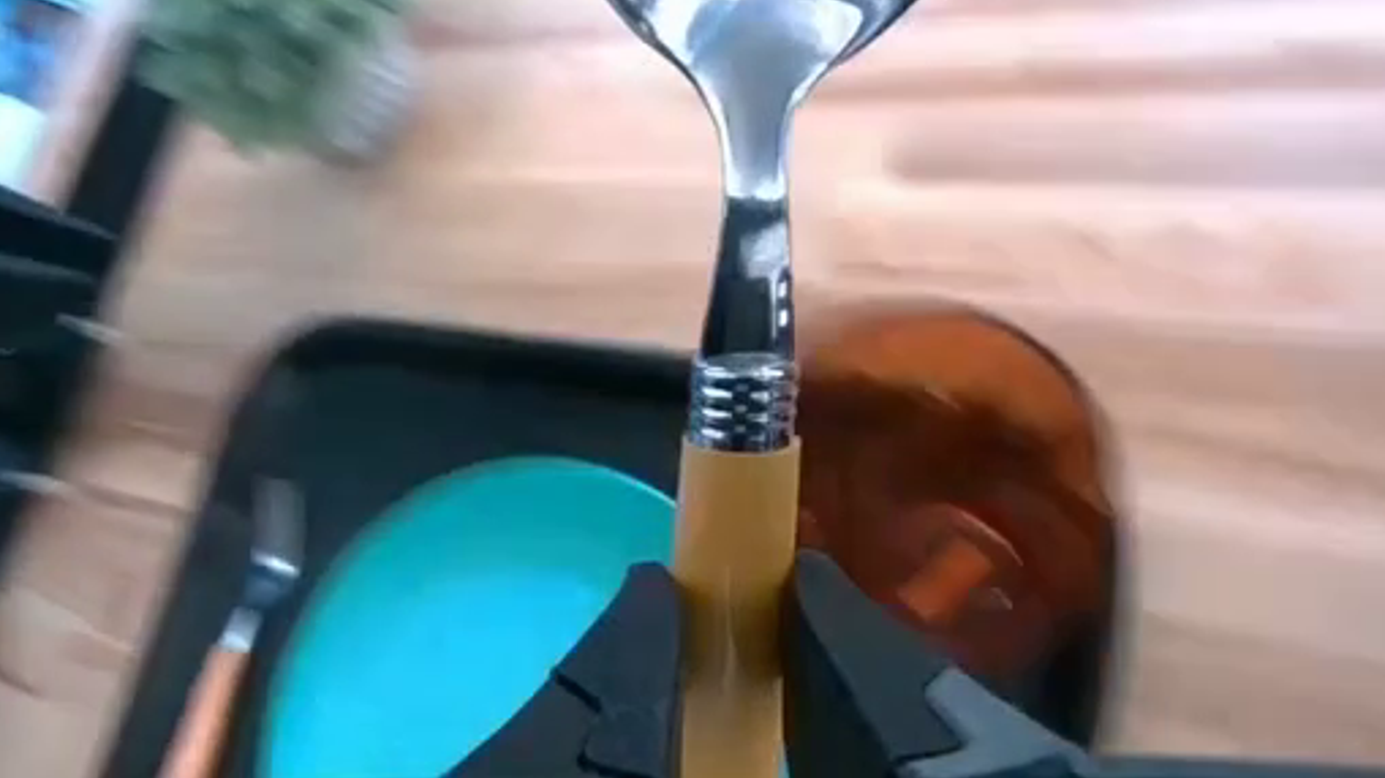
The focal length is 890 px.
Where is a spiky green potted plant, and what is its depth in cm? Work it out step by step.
Pixel: (278, 61)
Opposite edges: (145, 58), (414, 58)
Size in pixels = 414 − 145 = 269 px
Real size ≈ 14.4 cm
Distance = focal length × real size / size in pixels = 890 × 14.4 / 269 = 47.6 cm
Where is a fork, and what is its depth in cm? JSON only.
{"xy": [194, 754], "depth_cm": 45.1}
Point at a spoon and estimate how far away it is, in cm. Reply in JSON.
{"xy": [757, 20], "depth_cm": 9.8}
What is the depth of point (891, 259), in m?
0.395
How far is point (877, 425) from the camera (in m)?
0.370
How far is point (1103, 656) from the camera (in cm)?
31.6
